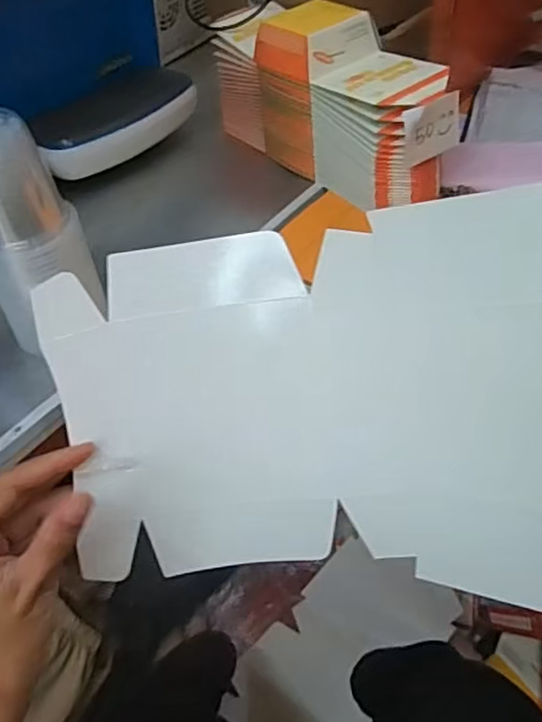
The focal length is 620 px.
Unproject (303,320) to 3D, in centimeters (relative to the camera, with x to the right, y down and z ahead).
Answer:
(1.6, -2.2, 31.8)

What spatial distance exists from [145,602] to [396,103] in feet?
2.295

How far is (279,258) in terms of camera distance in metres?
0.311

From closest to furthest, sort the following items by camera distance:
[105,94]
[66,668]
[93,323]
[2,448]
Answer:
1. [93,323]
2. [2,448]
3. [66,668]
4. [105,94]

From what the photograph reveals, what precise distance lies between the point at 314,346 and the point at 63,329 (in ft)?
0.422

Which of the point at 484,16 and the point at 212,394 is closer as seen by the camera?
the point at 212,394

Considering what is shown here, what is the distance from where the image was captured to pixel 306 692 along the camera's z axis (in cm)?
84.2

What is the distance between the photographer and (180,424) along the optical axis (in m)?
0.342

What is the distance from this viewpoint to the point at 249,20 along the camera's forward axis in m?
0.764

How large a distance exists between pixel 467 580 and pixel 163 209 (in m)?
0.692

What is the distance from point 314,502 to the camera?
339 mm

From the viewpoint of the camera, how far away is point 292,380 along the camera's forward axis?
1.084ft

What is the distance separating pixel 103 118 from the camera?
0.851 m

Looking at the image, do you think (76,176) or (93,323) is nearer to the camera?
(93,323)

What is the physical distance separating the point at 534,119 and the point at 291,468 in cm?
72.7

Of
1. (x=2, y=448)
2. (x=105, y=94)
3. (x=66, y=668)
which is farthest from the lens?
(x=105, y=94)

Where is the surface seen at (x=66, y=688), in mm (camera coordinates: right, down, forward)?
(-225, 357, 726)

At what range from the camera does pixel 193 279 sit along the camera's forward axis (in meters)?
0.325

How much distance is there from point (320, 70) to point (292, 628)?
718 mm

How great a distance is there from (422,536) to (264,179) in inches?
26.95

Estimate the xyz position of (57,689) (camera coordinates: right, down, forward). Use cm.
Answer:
(-23.3, 35.5, 72.0)

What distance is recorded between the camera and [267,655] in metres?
0.864

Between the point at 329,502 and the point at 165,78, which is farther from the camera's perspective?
the point at 165,78
